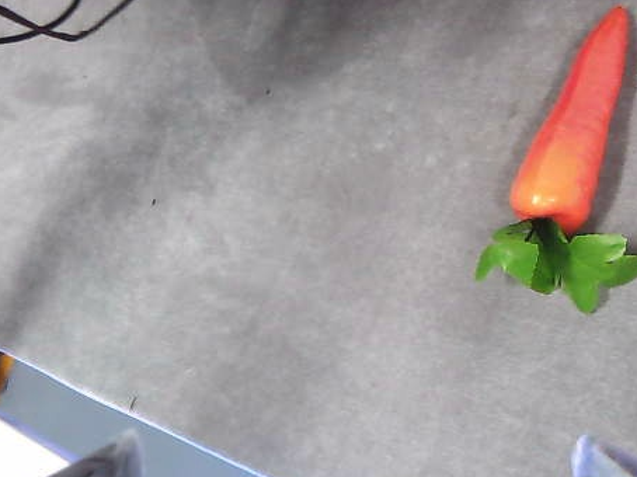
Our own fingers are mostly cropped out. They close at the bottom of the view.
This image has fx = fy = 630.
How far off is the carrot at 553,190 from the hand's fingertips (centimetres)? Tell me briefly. I estimate 22.7 cm.
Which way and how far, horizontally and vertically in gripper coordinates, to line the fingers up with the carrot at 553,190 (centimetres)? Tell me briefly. Move 9.5 cm to the right and 2.4 cm up.
